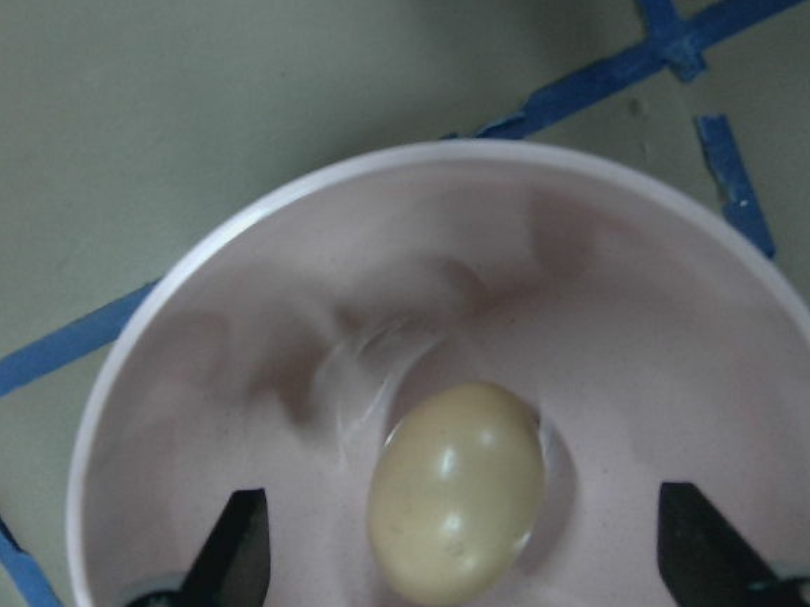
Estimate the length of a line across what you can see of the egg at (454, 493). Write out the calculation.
Real span ≈ 4.2 cm
Edge pixels: (378, 464), (535, 524)
Span in pixels = √((535 - 378)² + (524 - 464)²) = 168 px
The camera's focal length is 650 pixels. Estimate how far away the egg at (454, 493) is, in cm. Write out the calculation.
Depth = focal length · real span / span in pixels = 650 · 4.2 / 168 = 16.2 cm
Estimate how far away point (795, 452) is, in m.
0.13
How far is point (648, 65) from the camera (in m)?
0.17
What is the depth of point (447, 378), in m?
0.18
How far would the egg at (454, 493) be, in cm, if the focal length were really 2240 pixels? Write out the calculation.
Depth = focal length · real span / span in pixels = 2240 · 4.2 / 168 = 56.0 cm
